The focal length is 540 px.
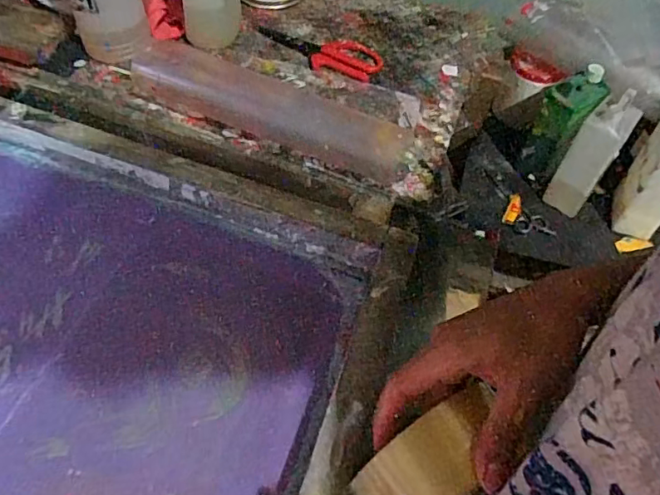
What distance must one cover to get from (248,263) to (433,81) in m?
0.35

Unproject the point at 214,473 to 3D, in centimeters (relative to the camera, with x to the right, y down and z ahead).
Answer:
(-8.4, 16.0, 42.6)

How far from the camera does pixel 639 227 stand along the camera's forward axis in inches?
34.49

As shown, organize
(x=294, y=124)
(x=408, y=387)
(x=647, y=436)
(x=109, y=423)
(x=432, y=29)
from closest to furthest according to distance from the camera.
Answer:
(x=647, y=436)
(x=408, y=387)
(x=109, y=423)
(x=294, y=124)
(x=432, y=29)

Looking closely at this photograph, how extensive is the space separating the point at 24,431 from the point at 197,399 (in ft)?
0.41

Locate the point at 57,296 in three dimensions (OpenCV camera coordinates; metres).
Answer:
(-0.239, 0.038, 0.492)

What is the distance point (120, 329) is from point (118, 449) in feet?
0.33

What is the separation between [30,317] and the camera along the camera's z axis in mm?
480

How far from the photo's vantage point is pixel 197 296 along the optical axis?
50.6 centimetres

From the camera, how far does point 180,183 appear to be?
0.52 m

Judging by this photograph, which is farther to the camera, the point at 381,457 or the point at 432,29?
the point at 432,29

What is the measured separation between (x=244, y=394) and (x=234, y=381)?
0.54 inches

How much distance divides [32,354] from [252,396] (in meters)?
0.18

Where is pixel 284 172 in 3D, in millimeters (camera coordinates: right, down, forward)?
(-50, -87, 594)

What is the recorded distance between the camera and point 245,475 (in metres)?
0.43

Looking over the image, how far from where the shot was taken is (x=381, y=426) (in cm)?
34.8

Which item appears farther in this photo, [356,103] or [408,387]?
[356,103]

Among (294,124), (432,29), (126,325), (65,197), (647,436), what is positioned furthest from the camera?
(432,29)

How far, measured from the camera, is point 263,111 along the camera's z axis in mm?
609

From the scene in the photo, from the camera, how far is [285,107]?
2.022 feet

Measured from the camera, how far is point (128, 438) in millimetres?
433

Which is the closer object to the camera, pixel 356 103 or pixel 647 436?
pixel 647 436

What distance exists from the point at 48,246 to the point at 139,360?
150 mm
